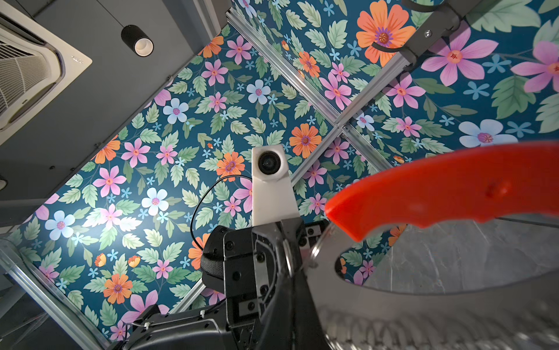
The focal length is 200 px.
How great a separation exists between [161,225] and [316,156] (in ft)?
1.931

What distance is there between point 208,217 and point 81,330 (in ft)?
1.546

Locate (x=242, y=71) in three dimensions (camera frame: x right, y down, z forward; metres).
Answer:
(-0.173, -0.352, 0.744)

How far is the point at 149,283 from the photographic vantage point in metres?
0.662

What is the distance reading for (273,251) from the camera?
0.443ft

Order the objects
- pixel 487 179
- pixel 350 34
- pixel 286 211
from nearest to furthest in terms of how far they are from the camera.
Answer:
pixel 487 179 < pixel 286 211 < pixel 350 34

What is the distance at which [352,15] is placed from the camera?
15.92 inches

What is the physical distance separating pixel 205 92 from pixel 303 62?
0.373 metres

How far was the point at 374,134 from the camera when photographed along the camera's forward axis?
646mm

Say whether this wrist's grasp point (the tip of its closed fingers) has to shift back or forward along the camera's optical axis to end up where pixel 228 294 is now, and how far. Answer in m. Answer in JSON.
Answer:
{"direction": "forward", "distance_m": 0.075}

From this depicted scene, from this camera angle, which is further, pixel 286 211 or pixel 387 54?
pixel 387 54

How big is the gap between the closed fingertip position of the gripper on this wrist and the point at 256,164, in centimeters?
10.9

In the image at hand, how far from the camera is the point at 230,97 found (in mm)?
731

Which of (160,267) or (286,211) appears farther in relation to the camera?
(160,267)

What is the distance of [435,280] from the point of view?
0.457 metres

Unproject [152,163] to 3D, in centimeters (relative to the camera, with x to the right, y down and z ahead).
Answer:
(-48.2, -2.4, 69.2)

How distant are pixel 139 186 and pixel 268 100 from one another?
0.539m

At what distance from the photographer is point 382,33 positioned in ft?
1.247

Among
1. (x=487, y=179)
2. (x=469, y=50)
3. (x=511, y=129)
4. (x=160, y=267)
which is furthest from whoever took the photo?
(x=160, y=267)

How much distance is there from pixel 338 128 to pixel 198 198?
552mm

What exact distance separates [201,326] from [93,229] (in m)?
0.688

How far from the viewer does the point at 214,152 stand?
709 mm

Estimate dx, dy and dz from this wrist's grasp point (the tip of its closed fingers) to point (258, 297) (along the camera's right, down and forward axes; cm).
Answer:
(-2.3, 3.8, 5.1)

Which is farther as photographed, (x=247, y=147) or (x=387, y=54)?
(x=247, y=147)

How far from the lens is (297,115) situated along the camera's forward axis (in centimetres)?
73.8

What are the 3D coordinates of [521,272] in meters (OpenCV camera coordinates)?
(0.408, 0.168, 0.343)

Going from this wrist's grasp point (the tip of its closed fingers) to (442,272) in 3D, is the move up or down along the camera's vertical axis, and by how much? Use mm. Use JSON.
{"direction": "down", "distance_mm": 172}
